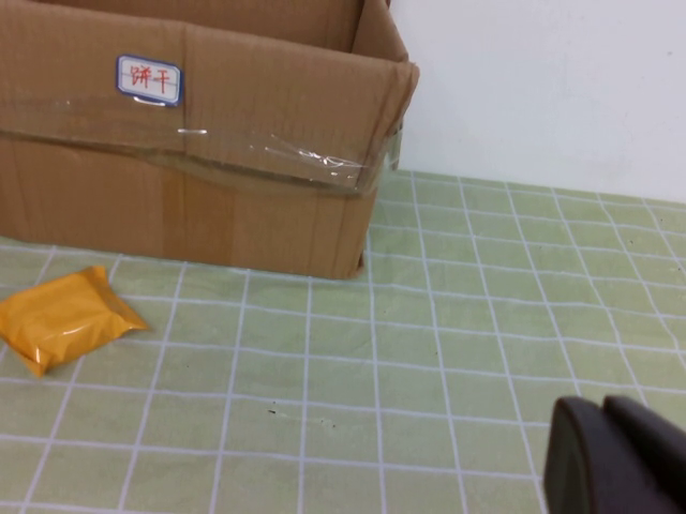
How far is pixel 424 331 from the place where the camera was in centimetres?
49.7

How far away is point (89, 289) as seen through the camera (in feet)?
1.448

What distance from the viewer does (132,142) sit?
430mm

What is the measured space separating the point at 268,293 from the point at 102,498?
192 millimetres

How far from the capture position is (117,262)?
0.501 m

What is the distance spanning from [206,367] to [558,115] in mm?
425

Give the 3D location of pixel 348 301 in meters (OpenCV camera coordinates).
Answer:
(0.006, 0.023, 0.510)

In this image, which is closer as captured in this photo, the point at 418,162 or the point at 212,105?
the point at 212,105

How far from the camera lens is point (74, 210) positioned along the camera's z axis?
1.570 feet

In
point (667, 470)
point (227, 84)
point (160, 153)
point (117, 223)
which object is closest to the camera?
point (667, 470)

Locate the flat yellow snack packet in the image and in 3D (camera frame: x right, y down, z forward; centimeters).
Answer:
(61, 316), at (-18.0, 2.9, 42.2)

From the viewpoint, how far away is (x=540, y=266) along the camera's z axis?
1.911 feet

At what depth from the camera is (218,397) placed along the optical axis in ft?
1.386

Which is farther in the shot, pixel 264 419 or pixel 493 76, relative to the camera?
pixel 493 76

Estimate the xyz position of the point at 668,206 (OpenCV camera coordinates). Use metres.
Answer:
(0.348, -0.070, 0.697)

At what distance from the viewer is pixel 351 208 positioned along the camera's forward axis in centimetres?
47.0

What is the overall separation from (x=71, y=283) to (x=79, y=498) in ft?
0.486

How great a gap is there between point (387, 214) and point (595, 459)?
0.523 m
